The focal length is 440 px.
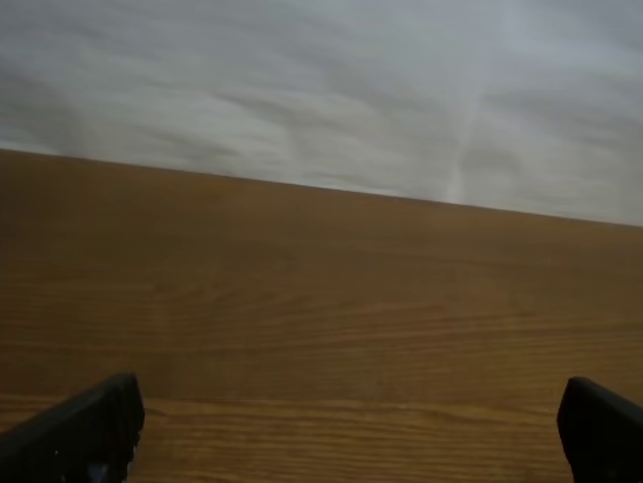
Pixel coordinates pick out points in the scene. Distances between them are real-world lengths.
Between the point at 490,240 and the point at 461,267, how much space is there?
0.338ft

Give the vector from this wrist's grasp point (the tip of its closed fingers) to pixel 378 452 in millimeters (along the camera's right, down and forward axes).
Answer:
(32, 102, 184)

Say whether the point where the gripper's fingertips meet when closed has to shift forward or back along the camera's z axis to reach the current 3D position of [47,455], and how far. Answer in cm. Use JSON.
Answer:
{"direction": "back", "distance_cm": 2.3}

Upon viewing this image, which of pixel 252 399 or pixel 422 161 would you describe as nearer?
pixel 252 399

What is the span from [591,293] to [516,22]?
351mm

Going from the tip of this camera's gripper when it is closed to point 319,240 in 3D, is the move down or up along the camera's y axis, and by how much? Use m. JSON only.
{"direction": "up", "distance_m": 0.037}

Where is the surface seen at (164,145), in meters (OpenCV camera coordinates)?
(-0.213, -0.130, 0.603)

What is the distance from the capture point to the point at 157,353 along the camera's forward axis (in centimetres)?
33.0

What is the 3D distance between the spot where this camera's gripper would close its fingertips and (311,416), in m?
0.220

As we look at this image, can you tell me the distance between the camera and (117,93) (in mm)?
564

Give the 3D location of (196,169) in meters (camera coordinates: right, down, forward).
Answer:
(-0.175, -0.101, 0.623)

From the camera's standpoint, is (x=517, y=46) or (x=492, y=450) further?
(x=517, y=46)

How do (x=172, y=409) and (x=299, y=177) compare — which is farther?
(x=299, y=177)

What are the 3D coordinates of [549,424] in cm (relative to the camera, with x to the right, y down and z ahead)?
(17.2, 13.8, 31.6)

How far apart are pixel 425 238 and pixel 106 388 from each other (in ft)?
1.631

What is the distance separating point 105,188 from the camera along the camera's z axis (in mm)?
543

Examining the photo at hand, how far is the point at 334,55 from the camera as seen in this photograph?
21.78 inches

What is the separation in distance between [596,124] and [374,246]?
1.309 ft

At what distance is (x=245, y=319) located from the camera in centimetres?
37.3

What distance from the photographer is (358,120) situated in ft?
1.963

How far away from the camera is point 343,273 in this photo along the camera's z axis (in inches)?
17.96

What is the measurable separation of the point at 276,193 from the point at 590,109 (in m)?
0.465

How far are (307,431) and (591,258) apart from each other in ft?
1.594

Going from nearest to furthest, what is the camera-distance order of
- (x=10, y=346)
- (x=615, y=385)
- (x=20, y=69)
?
(x=10, y=346) → (x=615, y=385) → (x=20, y=69)

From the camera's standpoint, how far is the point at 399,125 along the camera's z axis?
60.4 centimetres

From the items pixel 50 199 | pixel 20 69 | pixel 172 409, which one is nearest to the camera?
pixel 172 409

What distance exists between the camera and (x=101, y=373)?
30.8 centimetres
